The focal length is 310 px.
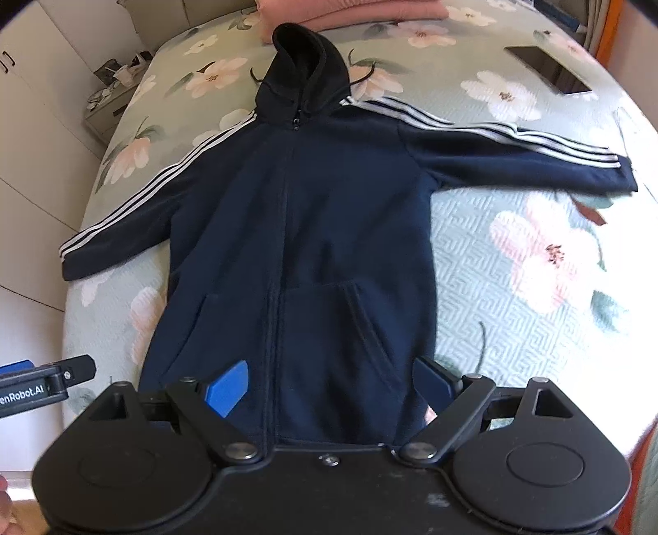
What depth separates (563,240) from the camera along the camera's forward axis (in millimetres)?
398

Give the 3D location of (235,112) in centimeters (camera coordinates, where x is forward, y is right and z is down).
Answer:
(58.3, -22.6, -39.4)

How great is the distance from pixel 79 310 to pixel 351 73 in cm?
80.3

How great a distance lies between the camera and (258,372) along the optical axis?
39.8 centimetres

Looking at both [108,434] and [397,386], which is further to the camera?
[397,386]

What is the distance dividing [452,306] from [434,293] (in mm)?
32

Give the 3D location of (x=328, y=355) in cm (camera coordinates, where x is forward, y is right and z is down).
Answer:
(38.7, -0.9, 8.8)

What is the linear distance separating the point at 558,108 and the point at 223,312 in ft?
2.769

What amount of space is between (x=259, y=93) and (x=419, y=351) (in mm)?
586

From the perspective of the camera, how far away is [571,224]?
404 millimetres

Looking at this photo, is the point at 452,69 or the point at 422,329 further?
the point at 452,69

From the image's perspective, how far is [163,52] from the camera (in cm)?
83.7

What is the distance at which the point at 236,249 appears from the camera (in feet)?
1.469

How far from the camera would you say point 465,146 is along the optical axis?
0.450 meters

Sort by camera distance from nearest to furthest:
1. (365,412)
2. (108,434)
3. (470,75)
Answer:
(108,434) → (365,412) → (470,75)

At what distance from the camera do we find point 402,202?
1.449 feet

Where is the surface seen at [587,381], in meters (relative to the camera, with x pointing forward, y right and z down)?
(0.324, 0.377, 0.141)

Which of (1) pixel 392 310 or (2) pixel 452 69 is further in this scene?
(2) pixel 452 69

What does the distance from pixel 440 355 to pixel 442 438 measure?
0.337 meters

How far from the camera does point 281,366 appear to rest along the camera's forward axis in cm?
39.6

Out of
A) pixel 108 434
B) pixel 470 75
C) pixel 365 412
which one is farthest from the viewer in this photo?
pixel 470 75

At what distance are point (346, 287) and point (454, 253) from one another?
0.165m

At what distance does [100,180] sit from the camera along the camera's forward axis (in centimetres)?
60.6
